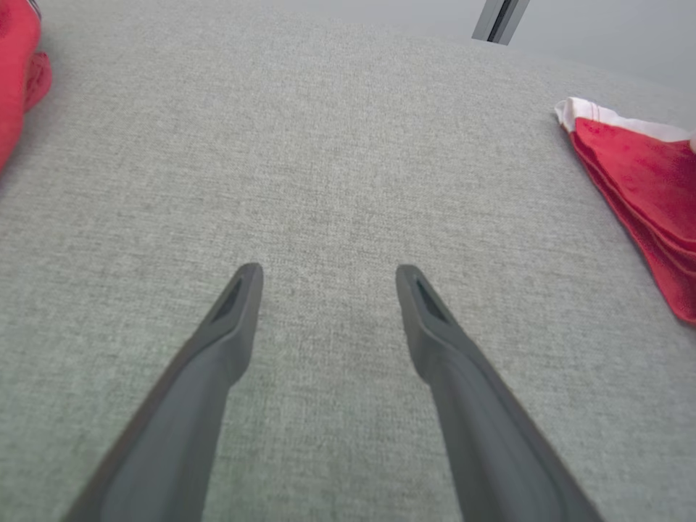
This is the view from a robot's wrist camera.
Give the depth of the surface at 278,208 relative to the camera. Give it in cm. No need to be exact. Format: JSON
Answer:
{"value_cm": 15}
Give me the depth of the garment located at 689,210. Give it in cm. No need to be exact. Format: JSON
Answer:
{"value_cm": 17}
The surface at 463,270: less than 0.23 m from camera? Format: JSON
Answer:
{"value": true}
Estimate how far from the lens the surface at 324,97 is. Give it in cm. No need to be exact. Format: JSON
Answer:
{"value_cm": 20}
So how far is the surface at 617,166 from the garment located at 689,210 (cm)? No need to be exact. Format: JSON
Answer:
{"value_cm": 4}
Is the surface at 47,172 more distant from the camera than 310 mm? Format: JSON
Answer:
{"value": false}
